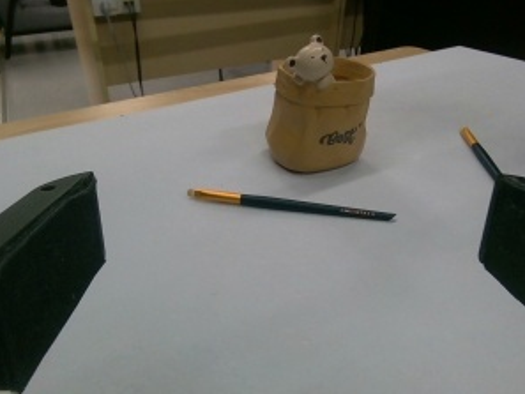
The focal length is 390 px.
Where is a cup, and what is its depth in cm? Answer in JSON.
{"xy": [320, 115], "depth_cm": 28.9}
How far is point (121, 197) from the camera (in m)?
0.292
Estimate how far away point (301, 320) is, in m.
0.200
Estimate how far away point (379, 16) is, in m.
1.518
